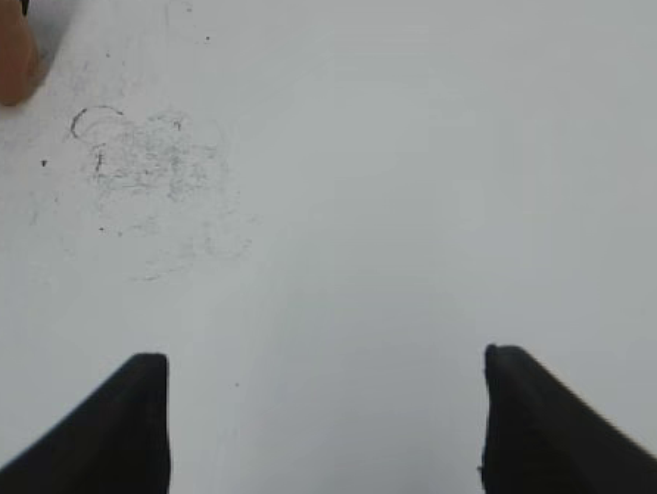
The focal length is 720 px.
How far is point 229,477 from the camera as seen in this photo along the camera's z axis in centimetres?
31.4

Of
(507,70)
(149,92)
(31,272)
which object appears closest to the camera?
(31,272)

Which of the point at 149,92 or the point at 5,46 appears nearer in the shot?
the point at 5,46

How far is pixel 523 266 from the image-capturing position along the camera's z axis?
1.268 feet

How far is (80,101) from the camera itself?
0.424 meters

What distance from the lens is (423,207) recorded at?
40.2cm

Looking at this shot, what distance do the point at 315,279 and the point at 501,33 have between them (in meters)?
0.232

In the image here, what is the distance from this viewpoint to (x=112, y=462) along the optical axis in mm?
89

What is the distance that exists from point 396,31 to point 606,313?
22.7cm

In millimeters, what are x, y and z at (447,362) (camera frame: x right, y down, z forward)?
(58, 56, 352)

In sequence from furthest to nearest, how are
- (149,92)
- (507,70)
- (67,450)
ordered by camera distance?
(507,70), (149,92), (67,450)

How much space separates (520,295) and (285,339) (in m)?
0.126

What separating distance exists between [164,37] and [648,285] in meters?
0.321

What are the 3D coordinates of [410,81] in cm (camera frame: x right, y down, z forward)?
(5.1, -10.3, 45.5)

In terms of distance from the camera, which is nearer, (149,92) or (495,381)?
(495,381)

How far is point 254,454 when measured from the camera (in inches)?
12.59

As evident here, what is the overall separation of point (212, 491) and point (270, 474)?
25 millimetres

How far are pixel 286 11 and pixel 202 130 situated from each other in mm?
117

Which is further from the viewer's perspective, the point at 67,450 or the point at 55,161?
the point at 55,161

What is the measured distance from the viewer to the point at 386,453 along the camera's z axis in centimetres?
32.5

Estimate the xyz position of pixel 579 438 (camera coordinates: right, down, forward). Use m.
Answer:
(0.031, 0.024, 0.089)

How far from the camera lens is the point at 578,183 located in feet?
1.381

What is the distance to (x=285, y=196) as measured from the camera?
15.69 inches
